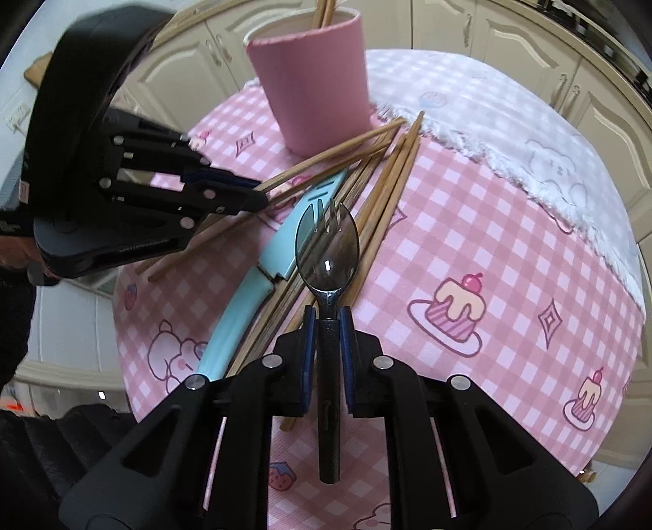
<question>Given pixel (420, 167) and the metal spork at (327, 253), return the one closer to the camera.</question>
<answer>the metal spork at (327, 253)</answer>
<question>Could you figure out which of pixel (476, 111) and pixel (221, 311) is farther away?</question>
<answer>pixel (476, 111)</answer>
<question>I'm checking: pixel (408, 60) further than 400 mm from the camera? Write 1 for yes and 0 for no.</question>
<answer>0</answer>
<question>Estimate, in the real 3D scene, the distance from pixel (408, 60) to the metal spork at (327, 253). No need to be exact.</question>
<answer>about 295 mm</answer>
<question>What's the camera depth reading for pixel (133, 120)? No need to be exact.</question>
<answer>about 112 mm</answer>
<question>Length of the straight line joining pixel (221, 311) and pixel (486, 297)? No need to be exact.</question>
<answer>about 181 mm</answer>
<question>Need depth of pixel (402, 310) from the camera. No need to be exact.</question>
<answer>about 146 mm</answer>
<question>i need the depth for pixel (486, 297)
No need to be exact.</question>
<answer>about 138 mm</answer>
